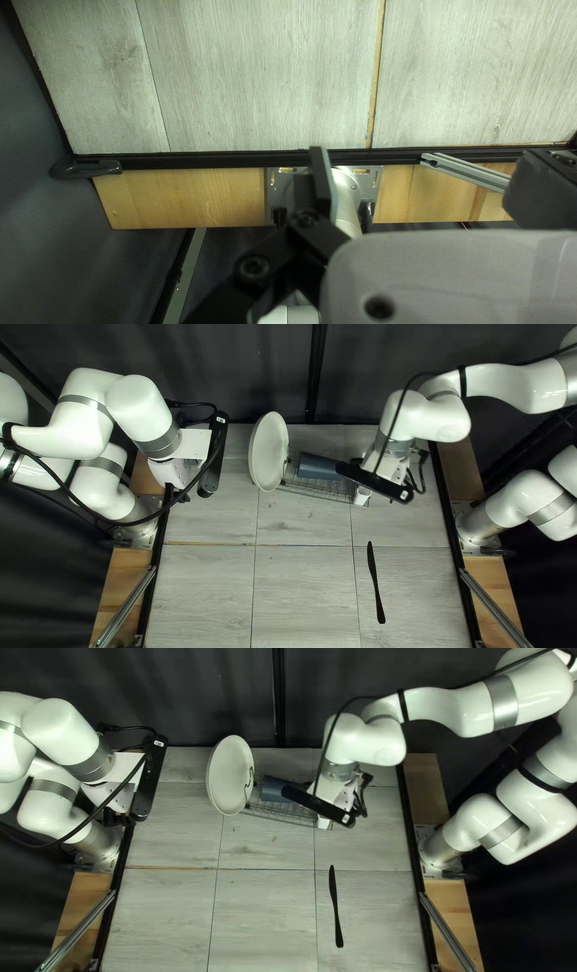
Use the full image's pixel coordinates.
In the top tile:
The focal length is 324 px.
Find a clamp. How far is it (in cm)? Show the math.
Pixel: (97, 169)
Endpoints: (50, 169), (120, 162)
Apparent size = √((120 - 50)² + (169 - 162)²) = 70 px
Real size ≈ 10.1 cm
Distance = focal length × real size / apparent size = 324 × 10.1 / 70 = 46.7 cm
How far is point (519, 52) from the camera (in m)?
0.429
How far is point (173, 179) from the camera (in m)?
0.538
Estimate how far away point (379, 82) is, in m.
0.453
